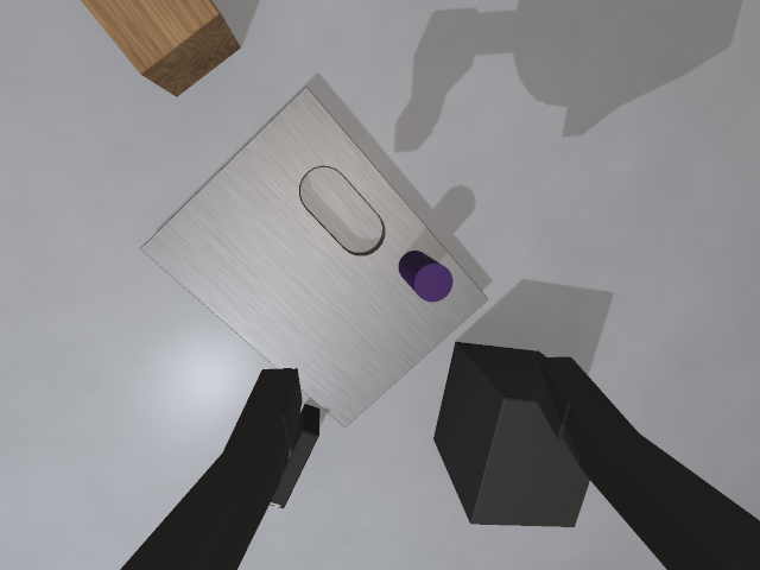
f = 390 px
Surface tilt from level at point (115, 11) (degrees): 0
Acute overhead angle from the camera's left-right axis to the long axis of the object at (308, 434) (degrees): 64
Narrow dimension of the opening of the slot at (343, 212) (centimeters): 2.6
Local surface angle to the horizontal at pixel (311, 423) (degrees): 90
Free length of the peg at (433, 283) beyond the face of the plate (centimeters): 4.0
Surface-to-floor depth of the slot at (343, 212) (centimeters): 1.3
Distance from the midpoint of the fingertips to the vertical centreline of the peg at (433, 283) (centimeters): 2.6
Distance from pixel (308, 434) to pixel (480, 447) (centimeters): 9.2
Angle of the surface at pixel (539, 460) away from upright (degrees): 90
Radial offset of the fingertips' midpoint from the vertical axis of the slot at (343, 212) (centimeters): 4.3
